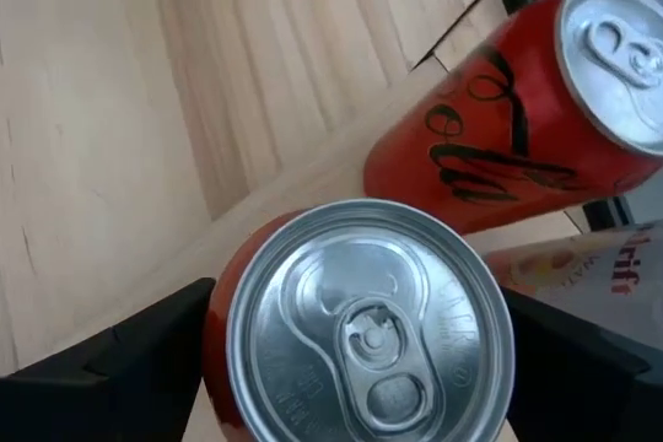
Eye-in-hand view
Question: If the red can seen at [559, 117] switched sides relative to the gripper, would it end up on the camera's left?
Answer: Yes.

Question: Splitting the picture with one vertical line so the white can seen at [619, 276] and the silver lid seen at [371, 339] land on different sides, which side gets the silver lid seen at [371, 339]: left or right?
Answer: Left.

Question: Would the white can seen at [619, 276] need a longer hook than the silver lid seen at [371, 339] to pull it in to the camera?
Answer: Yes.

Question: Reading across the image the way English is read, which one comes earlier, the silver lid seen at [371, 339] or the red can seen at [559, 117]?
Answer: The silver lid.

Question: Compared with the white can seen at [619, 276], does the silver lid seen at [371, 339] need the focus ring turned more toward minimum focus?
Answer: Yes.

